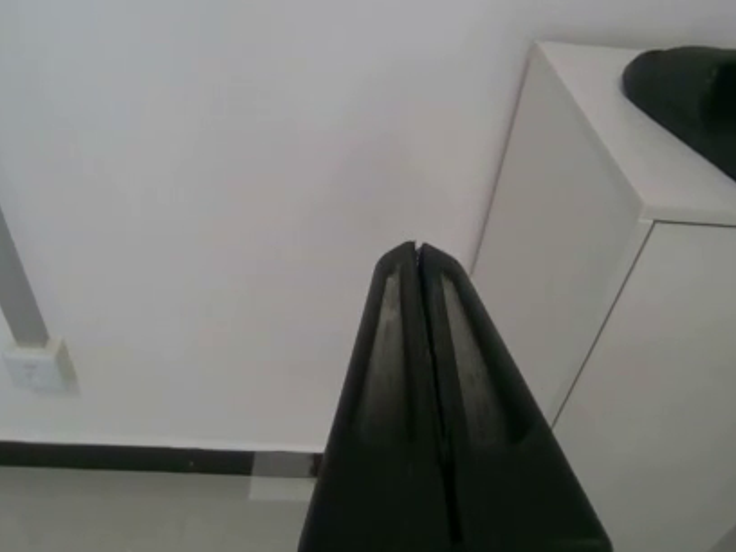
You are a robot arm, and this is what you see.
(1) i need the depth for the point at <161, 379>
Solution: about 32.7in
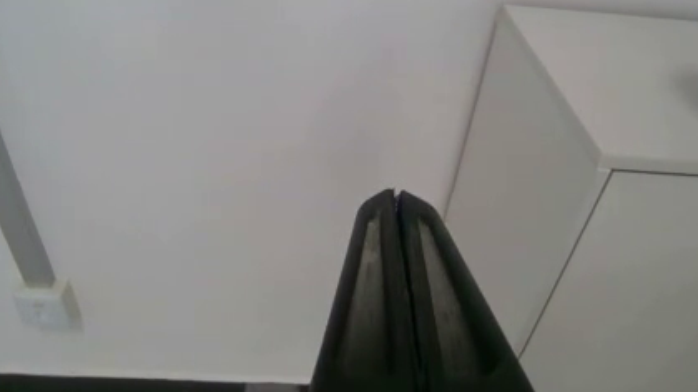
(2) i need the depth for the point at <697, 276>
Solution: about 14.8in
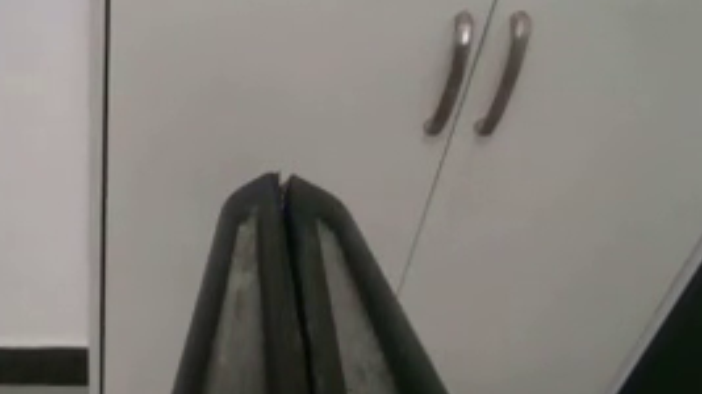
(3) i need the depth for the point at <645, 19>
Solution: about 23.6in
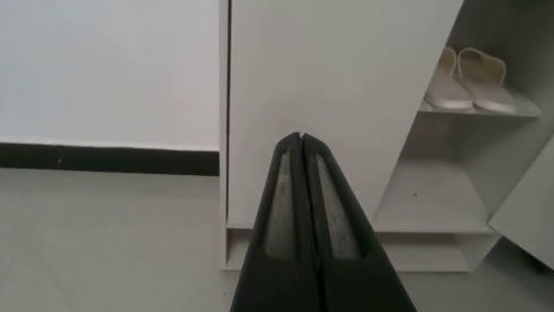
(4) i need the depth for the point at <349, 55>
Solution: about 16.0in
